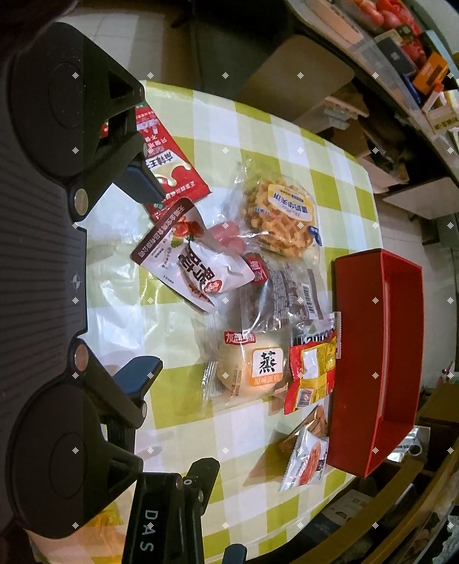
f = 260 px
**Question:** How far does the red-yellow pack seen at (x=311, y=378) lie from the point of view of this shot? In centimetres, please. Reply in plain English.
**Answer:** 23.3cm or so.

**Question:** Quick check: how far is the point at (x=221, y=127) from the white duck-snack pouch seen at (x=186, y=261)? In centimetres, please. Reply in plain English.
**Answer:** My estimate is 16.4cm.

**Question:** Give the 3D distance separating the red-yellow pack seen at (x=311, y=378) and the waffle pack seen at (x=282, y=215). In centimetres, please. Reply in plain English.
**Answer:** Roughly 15.9cm.

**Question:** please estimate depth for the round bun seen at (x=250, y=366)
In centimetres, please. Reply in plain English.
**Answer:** It's 20.0cm away.

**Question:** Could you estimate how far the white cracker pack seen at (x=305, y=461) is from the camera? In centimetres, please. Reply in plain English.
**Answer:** Estimated at 21.0cm.

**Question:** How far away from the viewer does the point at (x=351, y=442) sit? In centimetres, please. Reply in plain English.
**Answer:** 25.0cm, roughly.

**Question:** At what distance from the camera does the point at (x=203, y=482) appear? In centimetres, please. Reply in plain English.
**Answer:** The camera is 11.9cm from the point at (x=203, y=482).

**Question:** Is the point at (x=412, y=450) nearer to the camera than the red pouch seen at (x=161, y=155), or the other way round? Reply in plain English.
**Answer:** Should be the red pouch seen at (x=161, y=155).

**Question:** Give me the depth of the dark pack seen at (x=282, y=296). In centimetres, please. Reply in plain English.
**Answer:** I'd estimate 22.6cm.

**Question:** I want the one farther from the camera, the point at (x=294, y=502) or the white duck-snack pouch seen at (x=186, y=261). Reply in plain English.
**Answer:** the point at (x=294, y=502)

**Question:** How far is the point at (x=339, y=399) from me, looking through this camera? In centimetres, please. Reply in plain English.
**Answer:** Approximately 27.9cm.

